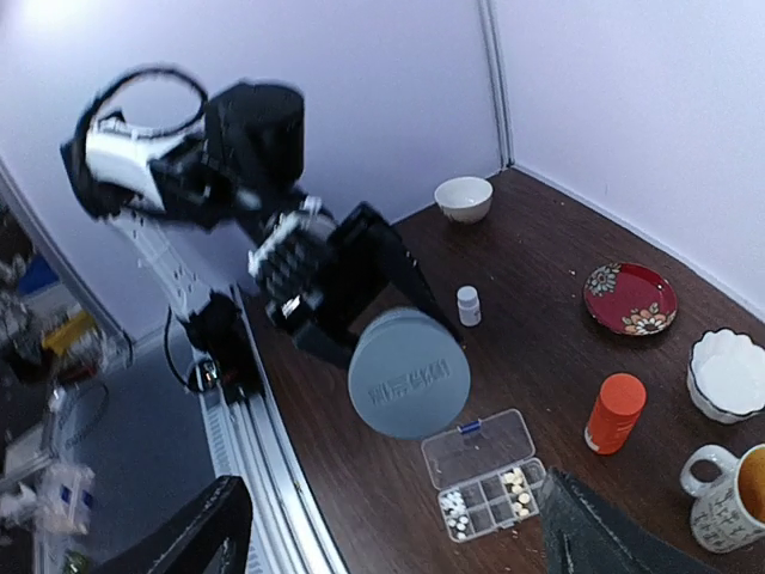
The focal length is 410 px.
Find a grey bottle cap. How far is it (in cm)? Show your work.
Position in the image: (410, 371)
Opposite edges: (381, 433), (437, 322)
Apparent size = √((437 − 381)² + (433 − 322)²) = 124 px
Physical size ≈ 5.3 cm
Depth = focal length × physical size / apparent size = 410 × 5.3 / 124 = 17.5 cm
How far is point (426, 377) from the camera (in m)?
0.163
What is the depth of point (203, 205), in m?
0.289
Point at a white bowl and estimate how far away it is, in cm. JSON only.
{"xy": [463, 197], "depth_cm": 82.0}
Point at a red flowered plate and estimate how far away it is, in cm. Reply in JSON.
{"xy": [630, 299], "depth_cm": 56.3}
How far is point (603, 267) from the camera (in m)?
0.611
